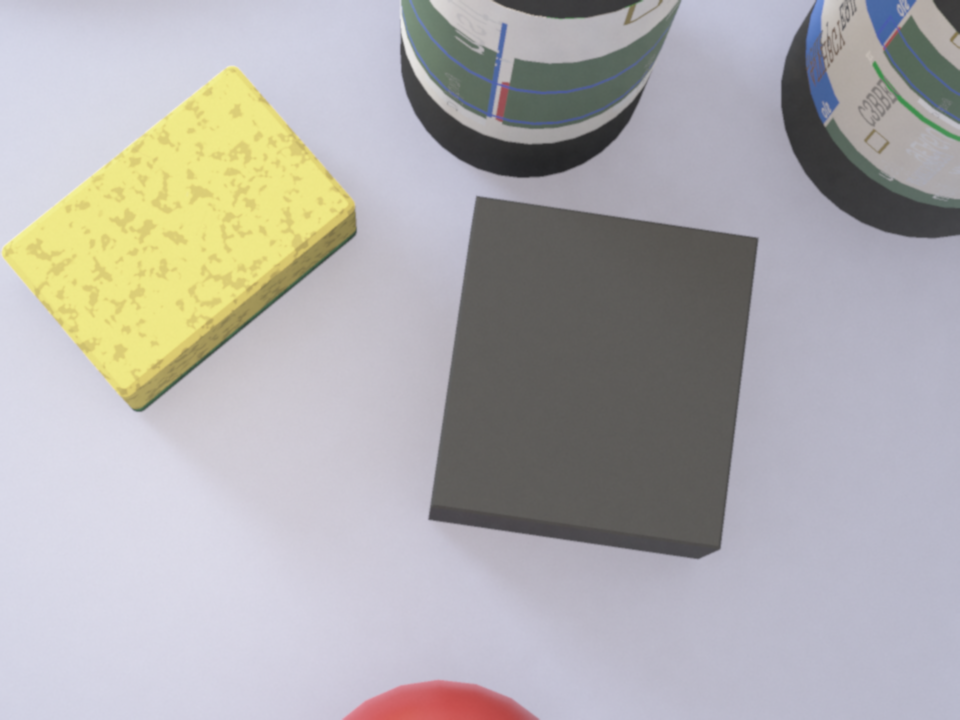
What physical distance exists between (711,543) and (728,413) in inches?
1.44

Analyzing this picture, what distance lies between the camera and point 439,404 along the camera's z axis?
2.021 ft

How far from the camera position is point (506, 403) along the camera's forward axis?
0.573 m

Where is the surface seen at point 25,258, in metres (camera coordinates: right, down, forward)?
(-0.128, -0.029, 0.582)

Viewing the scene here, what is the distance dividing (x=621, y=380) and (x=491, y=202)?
62 millimetres

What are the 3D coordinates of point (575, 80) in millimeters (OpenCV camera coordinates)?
(25, -72, 530)

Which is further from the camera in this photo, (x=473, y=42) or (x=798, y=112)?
(x=798, y=112)

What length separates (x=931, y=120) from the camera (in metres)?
0.529

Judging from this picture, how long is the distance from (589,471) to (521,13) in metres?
0.145

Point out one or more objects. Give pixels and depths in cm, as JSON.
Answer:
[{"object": "sponge", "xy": [184, 238], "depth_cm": 58.5}]

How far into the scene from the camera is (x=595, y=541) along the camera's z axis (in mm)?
601

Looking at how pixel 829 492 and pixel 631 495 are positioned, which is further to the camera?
pixel 829 492

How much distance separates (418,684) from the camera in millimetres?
559

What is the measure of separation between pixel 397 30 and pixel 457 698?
0.691 feet

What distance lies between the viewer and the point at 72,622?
23.67 inches

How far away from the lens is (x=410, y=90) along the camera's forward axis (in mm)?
617

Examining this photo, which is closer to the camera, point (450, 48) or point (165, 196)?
point (450, 48)

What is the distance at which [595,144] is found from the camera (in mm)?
612
